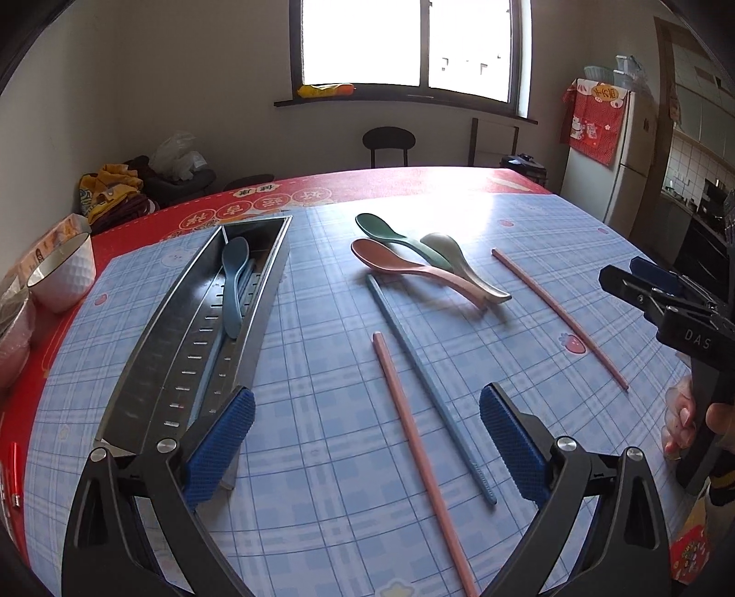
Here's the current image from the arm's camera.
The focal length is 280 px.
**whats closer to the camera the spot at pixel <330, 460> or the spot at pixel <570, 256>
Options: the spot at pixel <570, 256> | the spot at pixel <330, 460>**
the spot at pixel <330, 460>

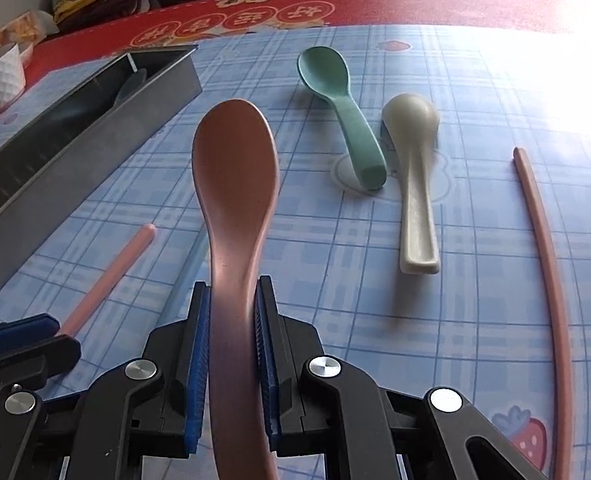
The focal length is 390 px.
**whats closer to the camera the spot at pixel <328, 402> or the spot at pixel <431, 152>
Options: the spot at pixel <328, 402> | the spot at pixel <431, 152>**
the spot at pixel <328, 402>

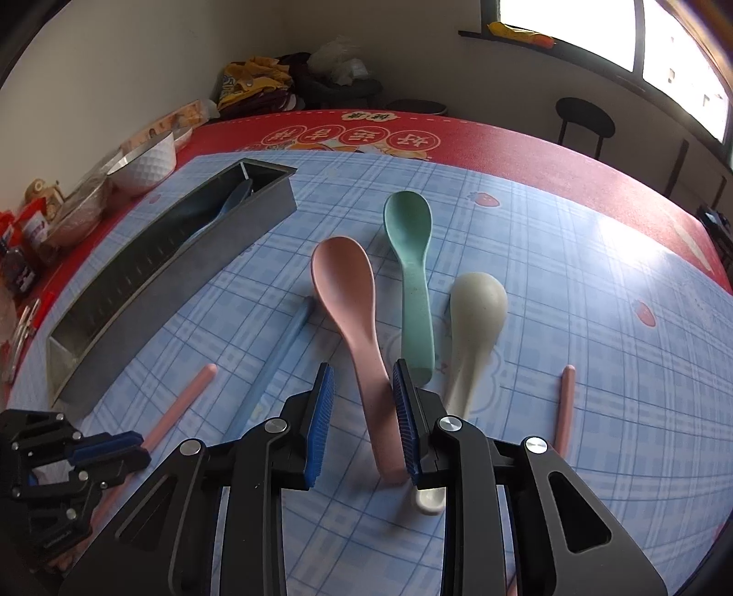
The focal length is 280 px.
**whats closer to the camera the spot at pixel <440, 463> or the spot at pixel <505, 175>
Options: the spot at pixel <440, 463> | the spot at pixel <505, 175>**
the spot at pixel <440, 463>

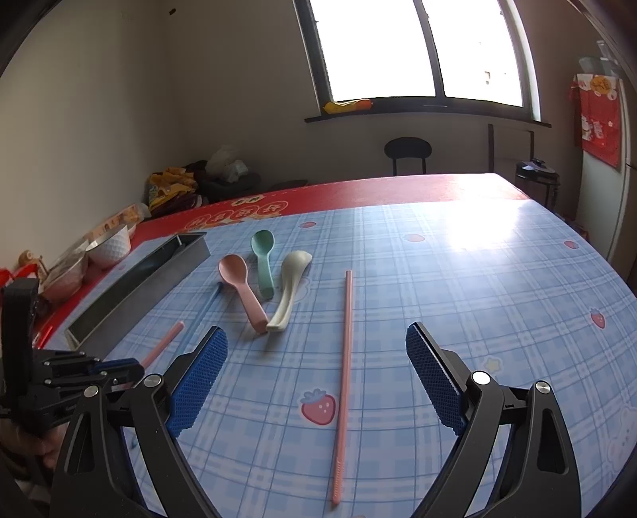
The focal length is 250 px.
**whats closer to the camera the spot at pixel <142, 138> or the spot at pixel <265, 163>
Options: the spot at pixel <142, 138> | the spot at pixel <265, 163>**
the spot at pixel <142, 138>

